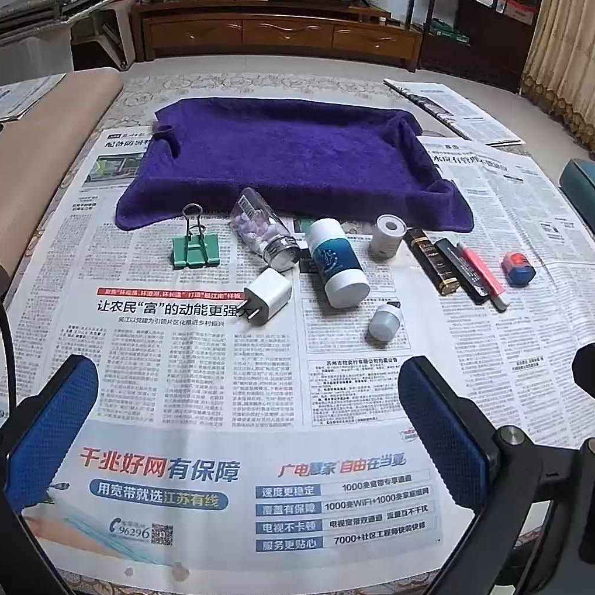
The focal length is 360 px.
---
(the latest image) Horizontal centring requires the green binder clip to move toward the right.
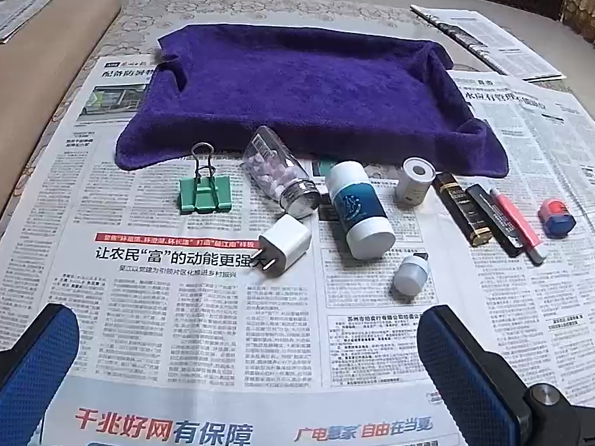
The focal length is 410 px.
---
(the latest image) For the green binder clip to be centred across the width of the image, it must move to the right.
